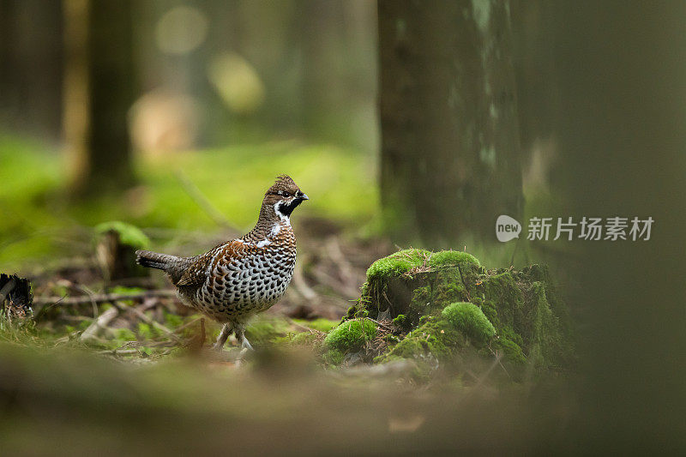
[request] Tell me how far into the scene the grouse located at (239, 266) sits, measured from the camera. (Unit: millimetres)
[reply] ~1488 mm
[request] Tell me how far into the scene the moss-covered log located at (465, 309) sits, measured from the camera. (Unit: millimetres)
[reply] ~1377 mm
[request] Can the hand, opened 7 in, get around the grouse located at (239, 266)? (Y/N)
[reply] Y
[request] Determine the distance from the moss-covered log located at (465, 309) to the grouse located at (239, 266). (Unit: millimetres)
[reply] ~385 mm
